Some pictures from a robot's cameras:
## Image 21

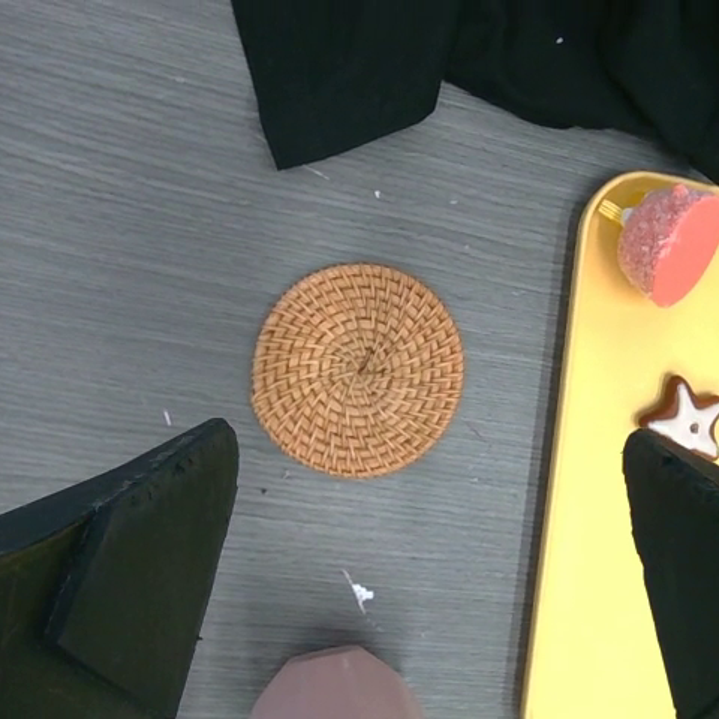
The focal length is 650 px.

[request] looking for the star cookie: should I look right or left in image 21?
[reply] Right.
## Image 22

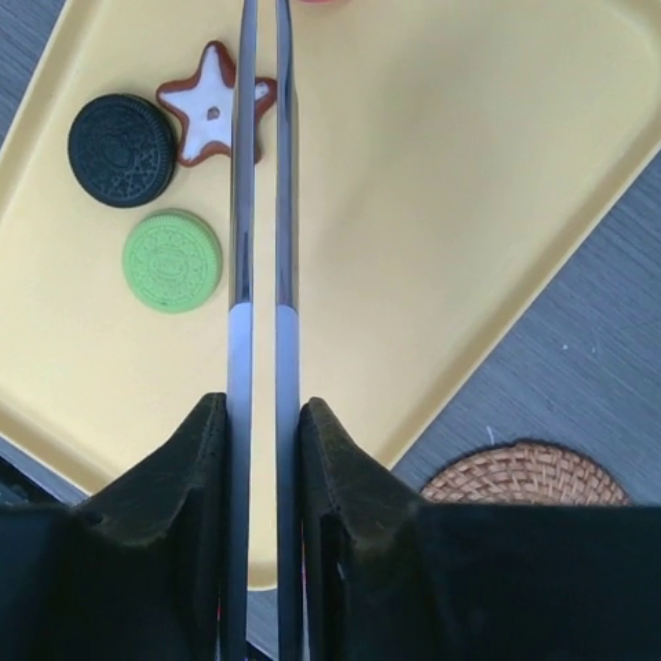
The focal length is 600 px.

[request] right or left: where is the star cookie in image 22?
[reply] Left.
